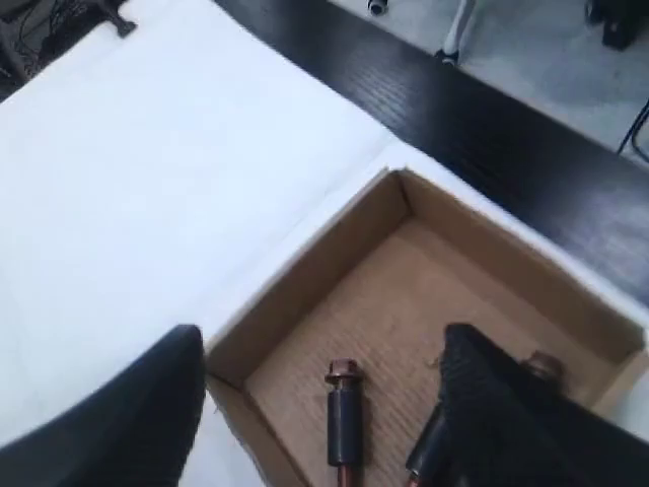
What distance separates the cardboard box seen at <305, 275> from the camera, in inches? Roughly 11.5 in.
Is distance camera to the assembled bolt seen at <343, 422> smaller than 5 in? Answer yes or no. No.
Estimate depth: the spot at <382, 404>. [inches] Roughly 10.4 in.
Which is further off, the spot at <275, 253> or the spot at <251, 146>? The spot at <251, 146>.
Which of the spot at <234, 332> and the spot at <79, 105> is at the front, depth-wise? The spot at <234, 332>.
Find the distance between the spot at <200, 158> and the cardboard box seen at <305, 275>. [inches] Roughly 7.0 in.
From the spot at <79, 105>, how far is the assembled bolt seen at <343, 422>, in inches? Roughly 17.5 in.
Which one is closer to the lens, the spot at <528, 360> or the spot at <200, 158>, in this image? The spot at <528, 360>.
